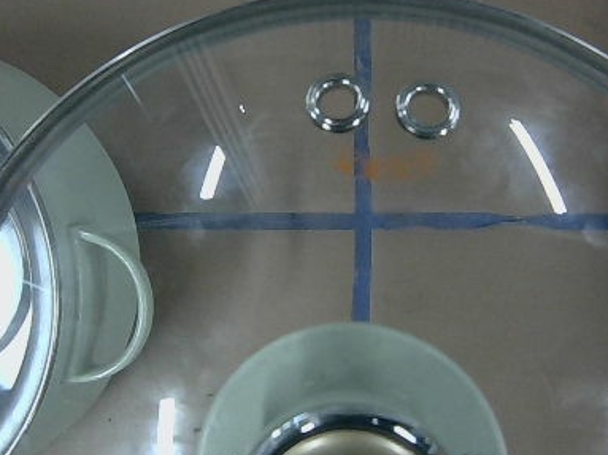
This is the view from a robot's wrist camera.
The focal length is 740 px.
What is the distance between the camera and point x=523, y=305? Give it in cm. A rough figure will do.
Roughly 44 centimeters from the viewpoint.
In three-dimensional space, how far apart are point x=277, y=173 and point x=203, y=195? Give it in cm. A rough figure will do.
5 centimeters
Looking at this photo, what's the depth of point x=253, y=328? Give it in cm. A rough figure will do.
Estimated at 45 centimeters.
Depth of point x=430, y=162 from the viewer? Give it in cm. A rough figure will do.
That's 43 centimeters.
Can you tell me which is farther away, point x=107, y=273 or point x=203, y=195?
Point x=203, y=195 is farther.
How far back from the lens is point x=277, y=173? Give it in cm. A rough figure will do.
It's roughly 44 centimeters from the lens.
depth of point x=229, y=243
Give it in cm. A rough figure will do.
The depth is 45 centimeters.
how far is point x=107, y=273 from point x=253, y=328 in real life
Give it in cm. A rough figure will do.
approx 12 centimeters
